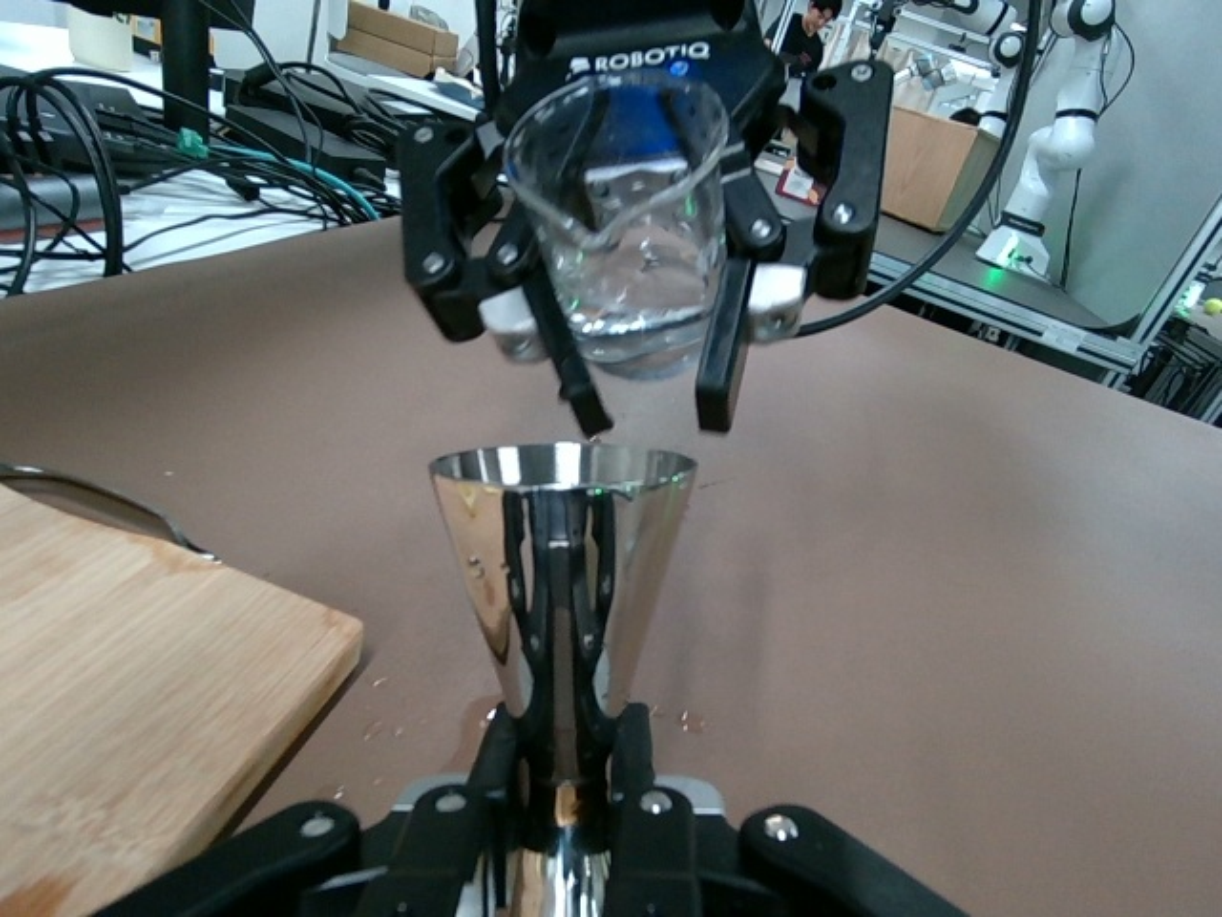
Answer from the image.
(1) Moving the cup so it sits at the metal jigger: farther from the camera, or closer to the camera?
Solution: Closer
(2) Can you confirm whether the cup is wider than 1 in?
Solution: Yes
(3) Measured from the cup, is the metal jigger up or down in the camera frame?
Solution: Down
